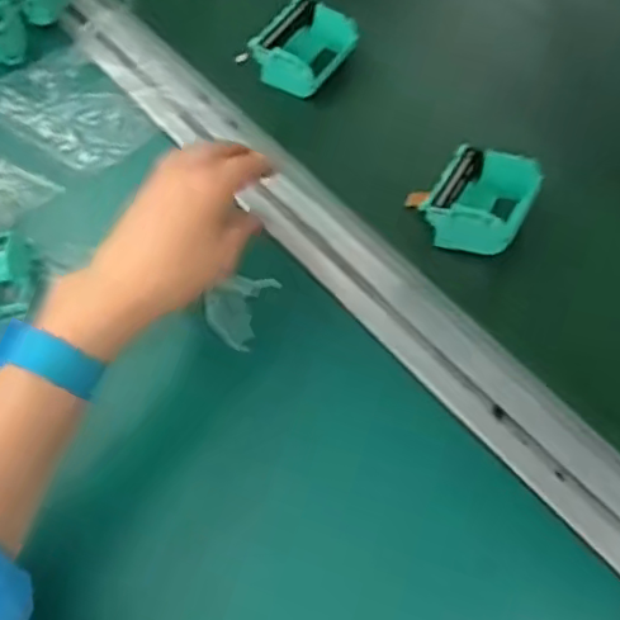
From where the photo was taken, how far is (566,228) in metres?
0.74

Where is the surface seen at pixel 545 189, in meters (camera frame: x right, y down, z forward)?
(0.241, -0.123, 0.746)

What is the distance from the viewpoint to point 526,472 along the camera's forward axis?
44.5 centimetres

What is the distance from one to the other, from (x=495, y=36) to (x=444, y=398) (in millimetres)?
438

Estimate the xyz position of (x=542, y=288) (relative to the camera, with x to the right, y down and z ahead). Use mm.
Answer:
(239, -22, 752)

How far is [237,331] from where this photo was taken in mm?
467

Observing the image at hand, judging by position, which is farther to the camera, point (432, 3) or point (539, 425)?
point (432, 3)

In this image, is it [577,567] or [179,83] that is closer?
[577,567]

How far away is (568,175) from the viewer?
0.74 meters

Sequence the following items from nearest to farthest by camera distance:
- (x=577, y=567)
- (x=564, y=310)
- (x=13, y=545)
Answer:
(x=13, y=545)
(x=577, y=567)
(x=564, y=310)

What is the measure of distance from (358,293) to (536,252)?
1.086 ft

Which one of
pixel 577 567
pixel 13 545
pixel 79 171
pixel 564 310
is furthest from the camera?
pixel 564 310

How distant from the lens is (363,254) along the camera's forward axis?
0.51 meters

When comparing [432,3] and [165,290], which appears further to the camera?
[432,3]

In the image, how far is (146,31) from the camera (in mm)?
595

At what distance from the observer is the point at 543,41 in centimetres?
72.1

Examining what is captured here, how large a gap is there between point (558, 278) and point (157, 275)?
0.49 metres

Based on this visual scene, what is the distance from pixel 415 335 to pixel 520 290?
0.32 metres

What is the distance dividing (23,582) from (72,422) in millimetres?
82

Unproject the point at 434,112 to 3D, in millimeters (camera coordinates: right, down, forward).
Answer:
(133, -211, 777)

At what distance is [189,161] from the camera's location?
0.43 meters

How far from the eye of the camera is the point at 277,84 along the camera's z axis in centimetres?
56.9

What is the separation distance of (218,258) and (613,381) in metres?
0.47
